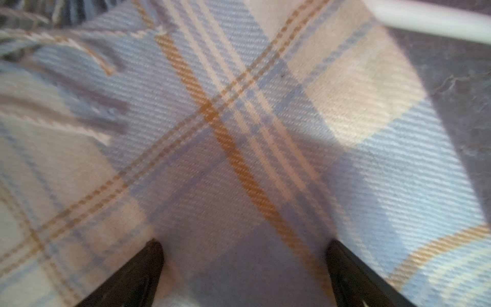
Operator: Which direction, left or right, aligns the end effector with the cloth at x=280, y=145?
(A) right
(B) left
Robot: (A)
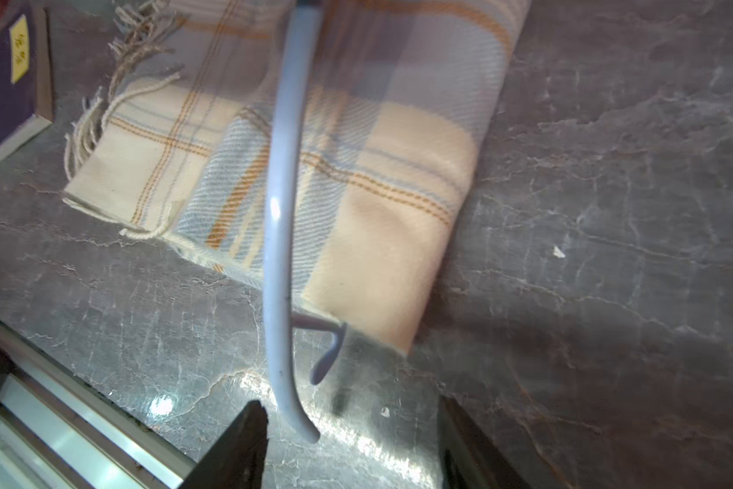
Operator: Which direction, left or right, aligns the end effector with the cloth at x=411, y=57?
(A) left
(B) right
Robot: (B)
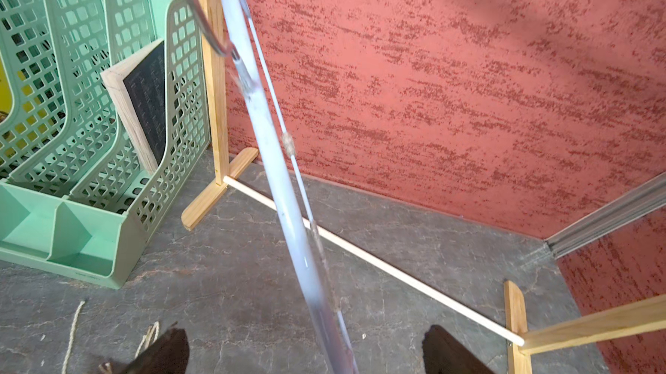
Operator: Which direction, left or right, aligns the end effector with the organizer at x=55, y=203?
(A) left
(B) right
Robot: (A)
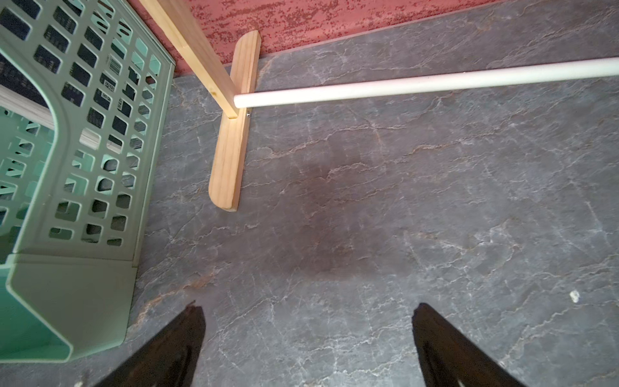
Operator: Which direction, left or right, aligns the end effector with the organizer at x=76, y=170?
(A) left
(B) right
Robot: (A)
